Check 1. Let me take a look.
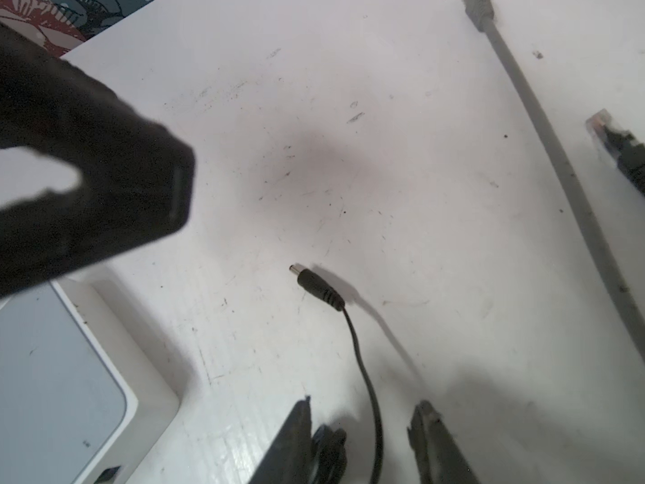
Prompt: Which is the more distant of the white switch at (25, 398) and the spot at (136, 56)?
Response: The spot at (136, 56).

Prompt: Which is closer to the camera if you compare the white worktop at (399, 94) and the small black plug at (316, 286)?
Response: The small black plug.

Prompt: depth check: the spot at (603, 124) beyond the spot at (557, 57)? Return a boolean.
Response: False

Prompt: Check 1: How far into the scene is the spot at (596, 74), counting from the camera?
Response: Approximately 14.3cm.

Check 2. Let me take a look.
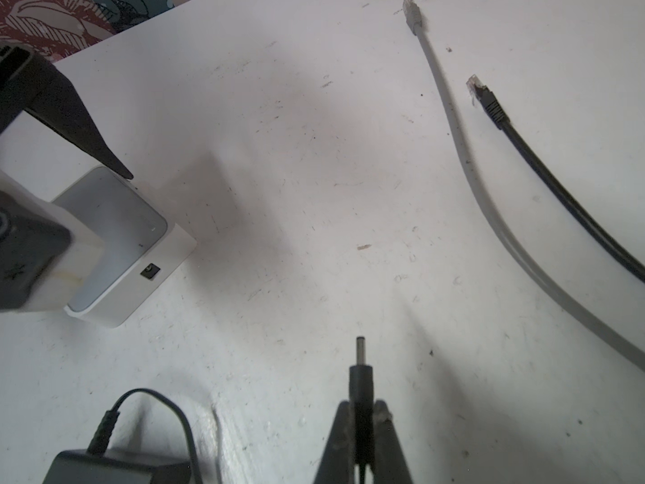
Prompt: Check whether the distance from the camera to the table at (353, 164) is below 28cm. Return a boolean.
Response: True

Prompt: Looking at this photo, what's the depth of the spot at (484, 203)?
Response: Approximately 17.3cm.

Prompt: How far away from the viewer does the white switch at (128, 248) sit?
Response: Approximately 19.7cm.

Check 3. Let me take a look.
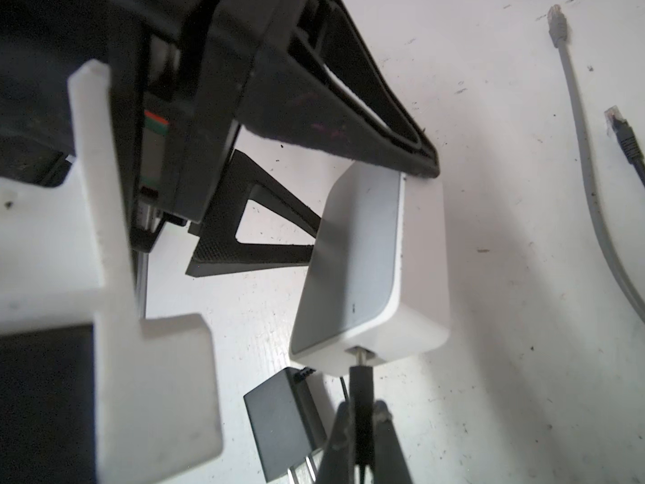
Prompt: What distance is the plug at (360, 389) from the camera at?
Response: Approximately 9.6cm.

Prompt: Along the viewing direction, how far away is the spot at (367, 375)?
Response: Approximately 9.9cm.

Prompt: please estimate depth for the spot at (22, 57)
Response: Approximately 8.9cm.

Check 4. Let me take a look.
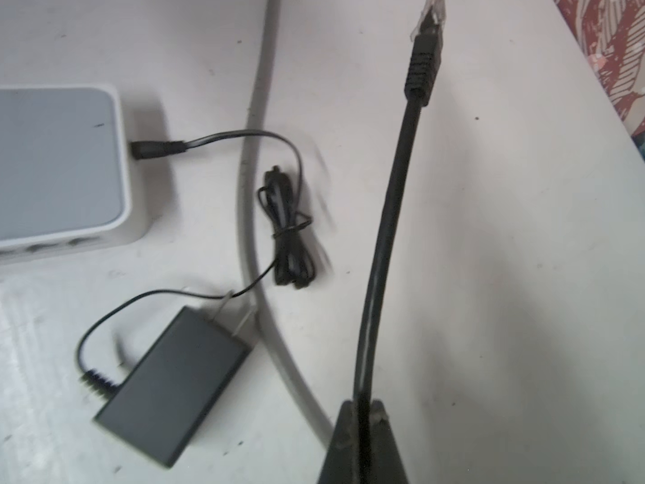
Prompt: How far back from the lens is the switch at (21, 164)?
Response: Approximately 14.8cm.

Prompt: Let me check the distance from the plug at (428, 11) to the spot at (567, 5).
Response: Approximately 32.9cm.

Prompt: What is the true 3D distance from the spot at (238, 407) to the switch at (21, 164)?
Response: Approximately 13.8cm.

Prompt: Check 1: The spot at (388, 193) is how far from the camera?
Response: Approximately 15.4cm.

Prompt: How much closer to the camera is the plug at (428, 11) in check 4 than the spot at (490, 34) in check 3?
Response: 18.0cm.

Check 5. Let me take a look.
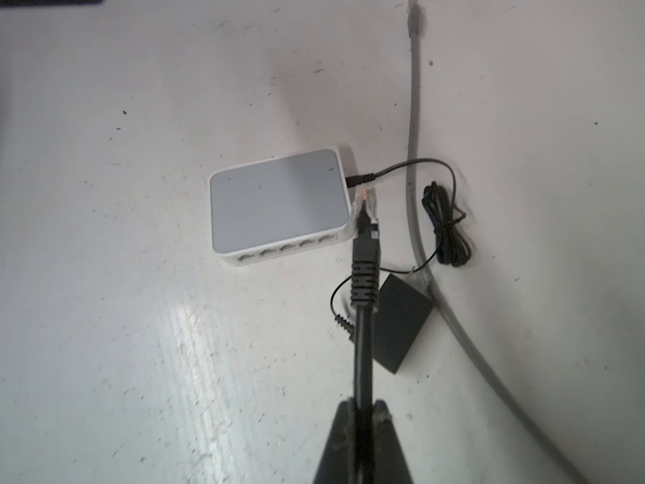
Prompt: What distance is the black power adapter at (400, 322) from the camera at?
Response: Approximately 18.4cm.

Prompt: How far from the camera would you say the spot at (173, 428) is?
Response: Approximately 21.1cm.

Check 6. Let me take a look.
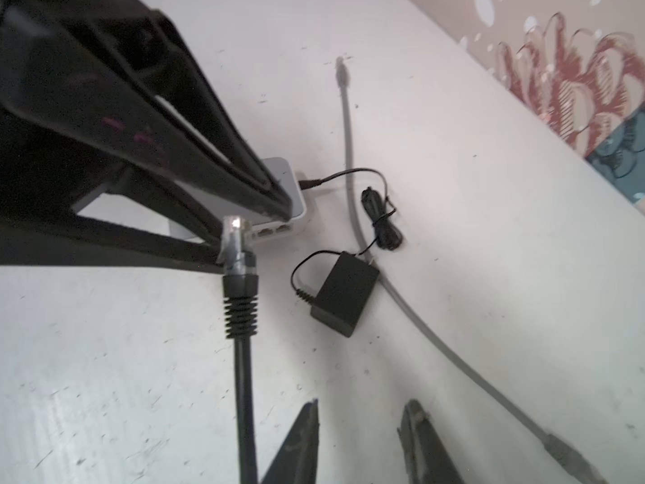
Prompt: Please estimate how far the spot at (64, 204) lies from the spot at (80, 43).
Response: Approximately 4.9cm.

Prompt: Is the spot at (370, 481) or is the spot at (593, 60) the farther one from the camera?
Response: The spot at (593, 60).

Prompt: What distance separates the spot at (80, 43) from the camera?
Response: Approximately 7.7cm.

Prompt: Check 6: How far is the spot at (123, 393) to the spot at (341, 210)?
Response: Approximately 20.1cm.

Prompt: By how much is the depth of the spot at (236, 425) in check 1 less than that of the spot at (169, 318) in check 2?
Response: 6.1cm.

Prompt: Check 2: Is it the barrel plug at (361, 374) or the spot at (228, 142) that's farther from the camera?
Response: The spot at (228, 142).

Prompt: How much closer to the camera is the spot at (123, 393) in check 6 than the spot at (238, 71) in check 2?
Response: 10.6cm.

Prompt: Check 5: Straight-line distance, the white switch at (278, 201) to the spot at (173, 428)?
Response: Approximately 15.6cm.

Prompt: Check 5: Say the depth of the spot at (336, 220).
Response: Approximately 21.8cm.

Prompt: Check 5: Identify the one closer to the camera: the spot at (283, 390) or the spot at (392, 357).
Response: The spot at (392, 357).

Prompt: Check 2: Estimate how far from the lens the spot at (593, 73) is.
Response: Approximately 20.0cm.

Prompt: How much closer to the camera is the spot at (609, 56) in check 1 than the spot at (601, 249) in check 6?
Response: 15.3cm.

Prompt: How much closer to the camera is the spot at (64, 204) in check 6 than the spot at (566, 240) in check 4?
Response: 10.6cm.

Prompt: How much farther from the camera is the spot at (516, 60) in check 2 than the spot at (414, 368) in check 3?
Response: 3.2cm.

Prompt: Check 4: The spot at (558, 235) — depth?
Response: Approximately 21.1cm.

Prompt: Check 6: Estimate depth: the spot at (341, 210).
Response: Approximately 29.0cm.

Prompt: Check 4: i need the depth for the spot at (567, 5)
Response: Approximately 29.8cm.

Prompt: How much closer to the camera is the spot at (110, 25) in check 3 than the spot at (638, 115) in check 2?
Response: 10.2cm.

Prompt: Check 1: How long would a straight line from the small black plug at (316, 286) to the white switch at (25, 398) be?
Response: Approximately 12.7cm.

